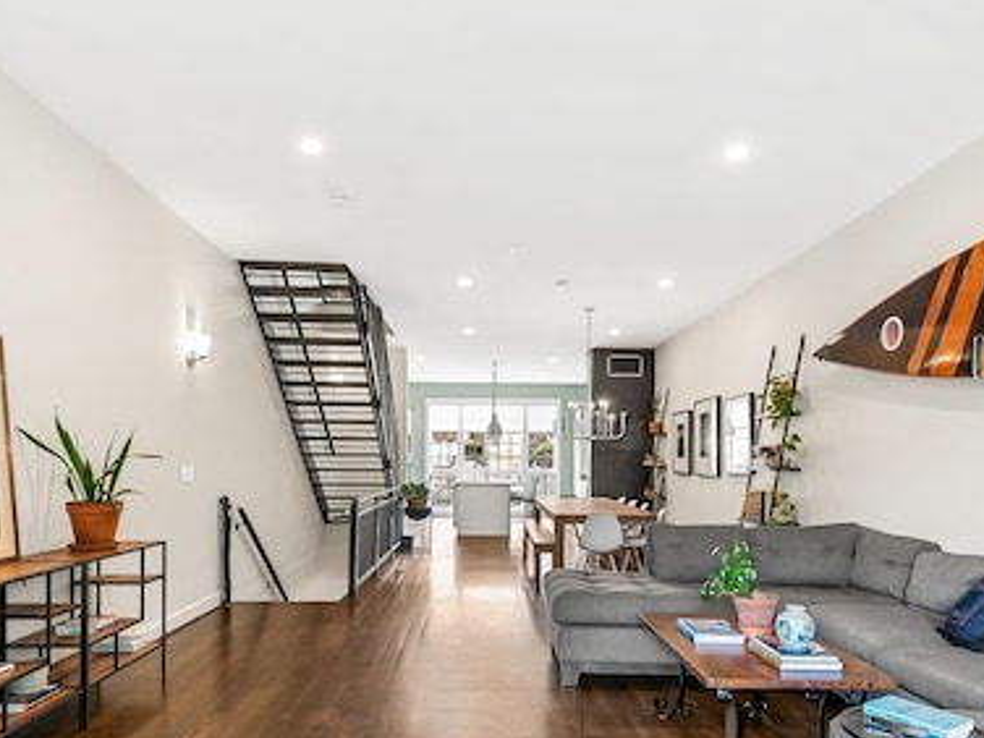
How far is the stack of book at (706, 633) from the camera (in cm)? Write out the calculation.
Endpoints: (678, 631), (744, 635)
Actual span ≈ 29.4 cm
Apparent span = √((744 − 678)² + (635 − 631)²) = 66 px
Focal length ≈ 730 px
Depth = focal length × actual span ÷ apparent span = 730 × 29.4 ÷ 66 = 325.2 cm
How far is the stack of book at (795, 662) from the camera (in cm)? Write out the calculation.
Endpoints: (748, 649), (843, 665)
Actual span ≈ 36.7 cm
Apparent span = √((843 − 748)² + (665 − 649)²) = 96 px
Depth = focal length × actual span ÷ apparent span = 730 × 36.7 ÷ 96 = 279.1 cm
